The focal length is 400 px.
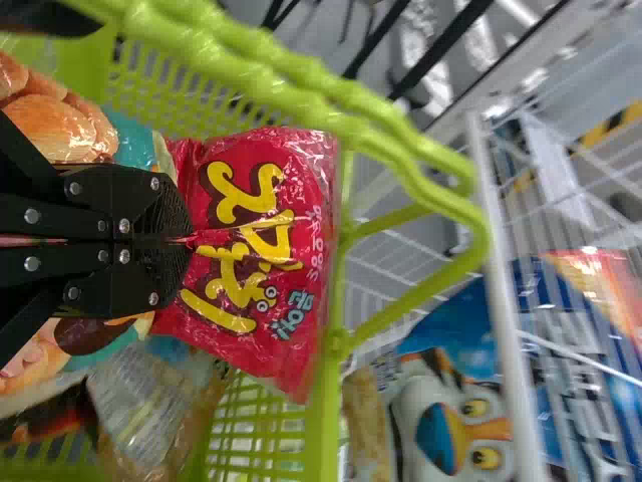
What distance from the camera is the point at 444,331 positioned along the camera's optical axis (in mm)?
390

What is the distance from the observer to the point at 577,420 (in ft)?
0.95

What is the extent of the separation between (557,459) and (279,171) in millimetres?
285

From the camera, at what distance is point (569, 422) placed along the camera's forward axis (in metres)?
0.29

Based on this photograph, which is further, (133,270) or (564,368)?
(564,368)

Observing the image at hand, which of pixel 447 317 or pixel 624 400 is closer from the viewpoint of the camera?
pixel 624 400

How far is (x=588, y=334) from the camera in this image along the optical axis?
12.33 inches

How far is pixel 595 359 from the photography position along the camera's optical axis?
30.5 cm

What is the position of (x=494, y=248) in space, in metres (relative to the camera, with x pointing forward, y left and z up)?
(0.223, -0.095, -0.006)

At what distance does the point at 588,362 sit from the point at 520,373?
166 millimetres

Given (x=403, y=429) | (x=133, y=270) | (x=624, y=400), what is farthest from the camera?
(x=403, y=429)

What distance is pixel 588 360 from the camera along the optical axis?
0.31 m

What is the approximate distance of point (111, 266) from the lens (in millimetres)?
125

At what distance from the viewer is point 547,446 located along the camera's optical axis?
291 mm

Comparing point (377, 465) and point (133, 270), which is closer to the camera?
point (133, 270)

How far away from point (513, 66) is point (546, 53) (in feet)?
0.07

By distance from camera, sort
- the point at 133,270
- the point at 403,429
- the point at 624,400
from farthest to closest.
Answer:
1. the point at 403,429
2. the point at 624,400
3. the point at 133,270

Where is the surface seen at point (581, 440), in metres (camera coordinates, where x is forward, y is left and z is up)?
(0.284, -0.186, -0.147)

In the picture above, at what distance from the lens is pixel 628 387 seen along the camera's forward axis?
0.967ft

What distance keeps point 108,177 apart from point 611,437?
0.35 m

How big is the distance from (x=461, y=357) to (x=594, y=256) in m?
0.15

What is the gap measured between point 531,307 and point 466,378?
83mm

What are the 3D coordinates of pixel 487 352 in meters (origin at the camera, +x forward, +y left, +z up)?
(0.344, -0.141, -0.100)
